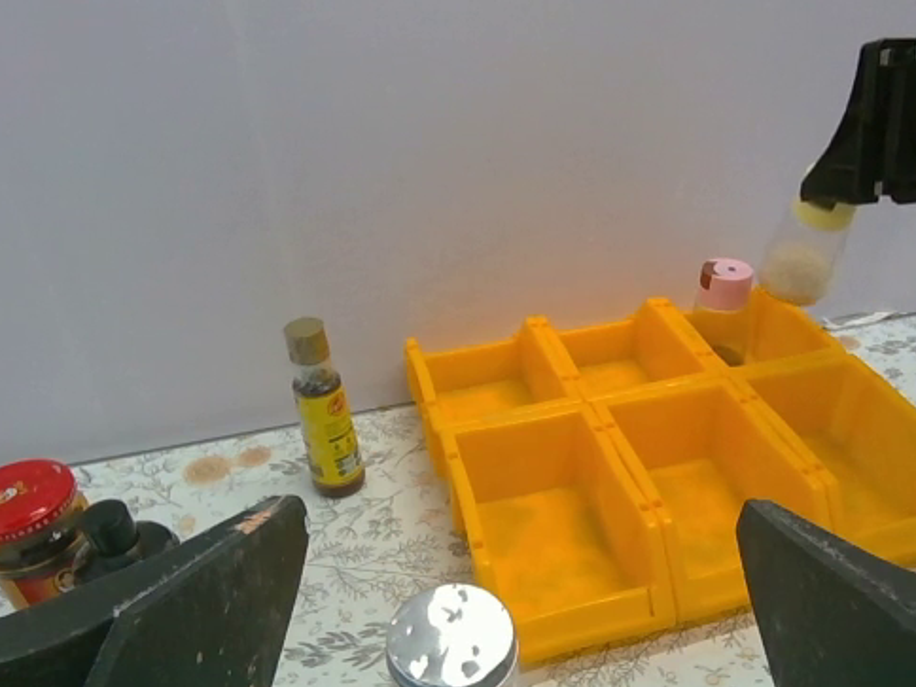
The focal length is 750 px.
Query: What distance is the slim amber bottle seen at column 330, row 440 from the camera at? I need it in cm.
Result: 58 cm
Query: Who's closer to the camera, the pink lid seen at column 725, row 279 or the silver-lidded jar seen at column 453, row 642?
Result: the silver-lidded jar
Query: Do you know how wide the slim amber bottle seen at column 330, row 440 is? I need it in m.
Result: 0.04 m
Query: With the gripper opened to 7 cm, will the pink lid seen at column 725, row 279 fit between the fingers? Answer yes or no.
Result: yes
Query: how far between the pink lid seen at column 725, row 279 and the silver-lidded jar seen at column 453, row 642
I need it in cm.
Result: 47 cm
